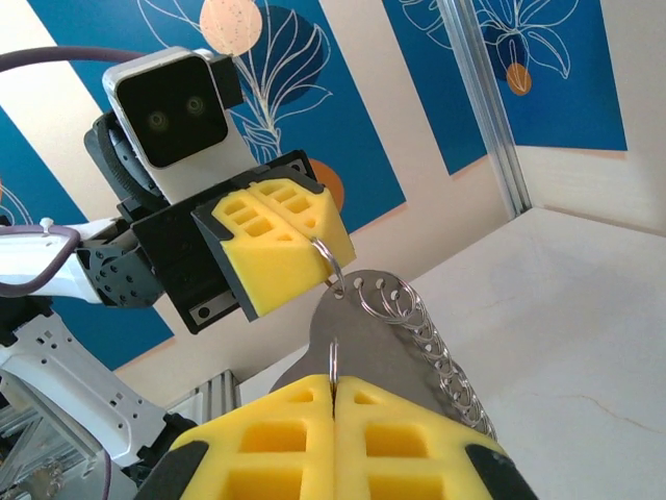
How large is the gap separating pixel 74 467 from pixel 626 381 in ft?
3.112

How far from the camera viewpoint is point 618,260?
1.992 ft

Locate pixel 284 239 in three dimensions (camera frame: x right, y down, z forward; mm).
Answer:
(-17, -4, 153)

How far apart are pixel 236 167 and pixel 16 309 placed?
1.172 feet

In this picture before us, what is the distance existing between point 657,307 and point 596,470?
0.792 ft

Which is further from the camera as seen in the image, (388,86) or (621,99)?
(388,86)

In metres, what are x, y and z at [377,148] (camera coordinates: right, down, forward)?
(0.091, -0.199, 0.803)

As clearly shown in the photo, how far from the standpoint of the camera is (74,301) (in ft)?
2.405

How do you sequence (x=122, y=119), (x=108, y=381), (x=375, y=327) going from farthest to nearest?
1. (x=108, y=381)
2. (x=122, y=119)
3. (x=375, y=327)

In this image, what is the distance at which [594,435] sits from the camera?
0.410m

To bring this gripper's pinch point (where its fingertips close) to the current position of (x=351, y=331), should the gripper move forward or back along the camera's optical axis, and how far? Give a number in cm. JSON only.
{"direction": "forward", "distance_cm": 4.5}

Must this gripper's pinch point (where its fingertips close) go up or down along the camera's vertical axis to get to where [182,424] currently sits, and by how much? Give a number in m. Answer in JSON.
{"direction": "down", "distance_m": 0.187}

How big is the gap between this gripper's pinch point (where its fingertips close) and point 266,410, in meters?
0.025

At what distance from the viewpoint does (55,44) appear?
626 millimetres

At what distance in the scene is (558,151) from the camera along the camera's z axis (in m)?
0.740

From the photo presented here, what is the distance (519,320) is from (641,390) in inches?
7.15

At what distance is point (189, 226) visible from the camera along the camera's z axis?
0.197 metres

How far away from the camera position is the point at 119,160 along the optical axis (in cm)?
25.6

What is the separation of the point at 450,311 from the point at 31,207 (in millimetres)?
722

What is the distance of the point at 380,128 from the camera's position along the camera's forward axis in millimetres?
794

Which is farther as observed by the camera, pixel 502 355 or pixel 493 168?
pixel 493 168

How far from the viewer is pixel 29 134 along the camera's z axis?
64.9 cm

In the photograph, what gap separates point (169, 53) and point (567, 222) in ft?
2.536

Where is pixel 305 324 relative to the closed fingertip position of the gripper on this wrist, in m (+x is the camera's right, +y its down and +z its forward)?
(-0.055, 0.122, 0.763)

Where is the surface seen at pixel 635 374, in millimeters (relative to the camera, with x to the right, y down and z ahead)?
(335, 137, 446)

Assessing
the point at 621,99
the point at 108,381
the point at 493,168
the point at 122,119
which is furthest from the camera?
the point at 493,168

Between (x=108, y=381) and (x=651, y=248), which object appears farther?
(x=651, y=248)
